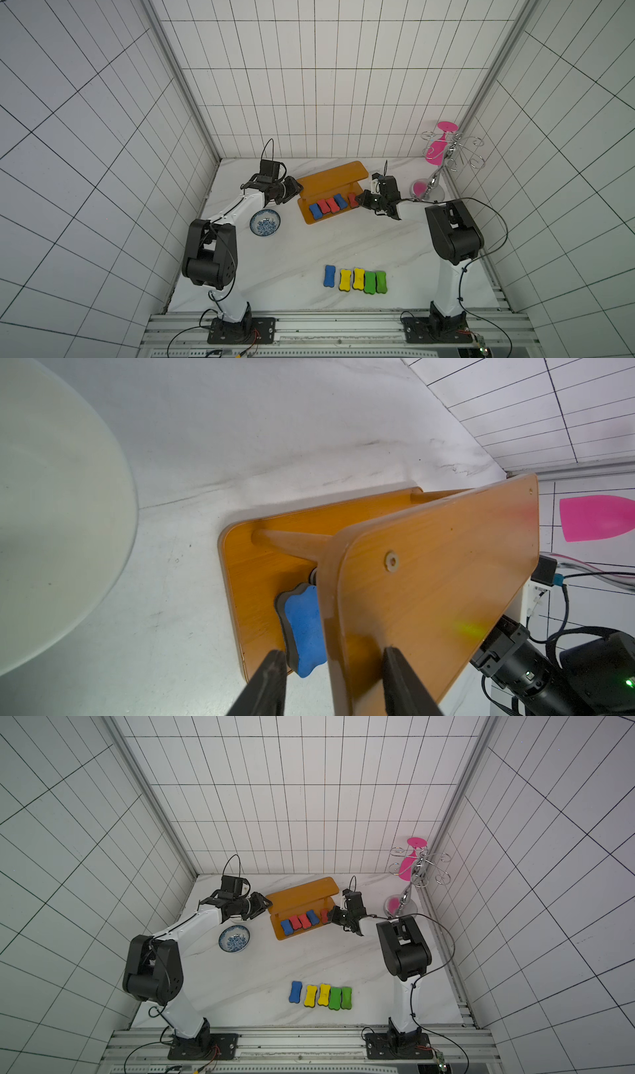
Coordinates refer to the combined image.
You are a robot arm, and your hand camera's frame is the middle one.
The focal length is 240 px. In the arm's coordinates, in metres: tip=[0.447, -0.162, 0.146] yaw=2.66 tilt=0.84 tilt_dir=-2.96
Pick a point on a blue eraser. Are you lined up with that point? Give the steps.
Blue eraser: pixel (305, 625)
Where the gripper would land, going straight down: (327, 658)
Gap right in the picture: about 0.058 m, after correcting for the viewing angle (in raw pixels, the point is left of the landing spot)
Gap up in the picture: about -0.031 m, after correcting for the viewing angle (in raw pixels, the point is above the landing spot)
Picture right, in the arm's axes = (cos(yaw), sin(yaw)) = (cos(2.66), sin(2.66)) = (-0.886, 0.463)
Picture up, in the arm's axes = (-sin(yaw), cos(yaw)) = (-0.463, -0.886)
Move = gap right * picture right + gap up * picture up = 0.058 * (-0.886, 0.463) + (-0.031) * (-0.463, -0.886) = (-0.037, 0.054) m
Target = tip + move = (0.447, -0.162) + (-0.037, 0.054) = (0.410, -0.108) m
Distance to move = sqrt((-0.037)^2 + 0.054^2) = 0.065 m
Lined up (within 0.02 m)? 0.065 >= 0.02, so no
